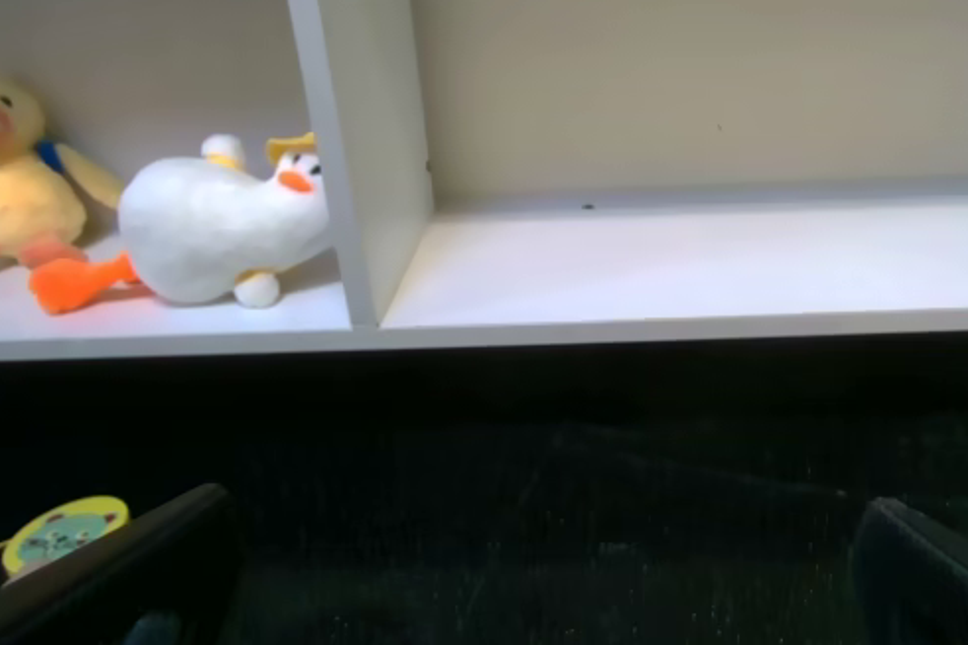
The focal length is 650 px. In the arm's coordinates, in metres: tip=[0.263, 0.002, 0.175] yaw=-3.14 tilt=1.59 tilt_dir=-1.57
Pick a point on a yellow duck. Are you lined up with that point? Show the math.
Yellow duck: at (18, 206)
Going straight down, the gripper lands: below the picture
Offset right in the picture ≈ -0.325 m
Offset up in the picture ≈ 0.287 m
Picture right, in the arm's axes = (cos(yaw), sin(yaw)) = (cos(-3.14), sin(-3.14)) = (-1.000, -0.002)
Picture up, in the arm's axes = (-sin(yaw), cos(yaw)) = (0.002, -1.000)
Move = offset right × picture right + offset up × picture up = -0.325 × (-1.000, -0.002) + 0.287 × (0.002, -1.000) = (0.326, -0.286) m
New position = tip + move = (0.263, 0.002) + (0.326, -0.286) = (0.589, -0.284) m
Length of the move = √(0.326² + (-0.286)²) = 0.434 m
Lined up (within 0.02 m)? 0.434 ≥ 0.02, so no
